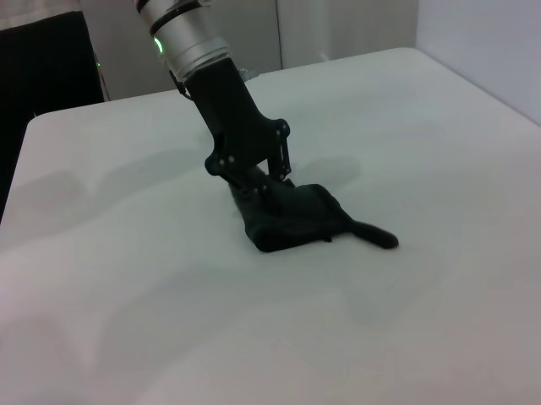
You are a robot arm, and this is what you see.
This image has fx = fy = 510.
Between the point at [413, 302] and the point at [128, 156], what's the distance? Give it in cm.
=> It comes to 36.9 centimetres.
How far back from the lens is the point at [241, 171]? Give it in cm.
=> 42.6 centimetres from the camera.
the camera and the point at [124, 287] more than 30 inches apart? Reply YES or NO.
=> NO
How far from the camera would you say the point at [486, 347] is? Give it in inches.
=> About 14.0 inches.
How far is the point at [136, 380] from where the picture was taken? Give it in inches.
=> I'd say 13.9 inches.
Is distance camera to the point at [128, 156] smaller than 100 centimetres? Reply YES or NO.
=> YES
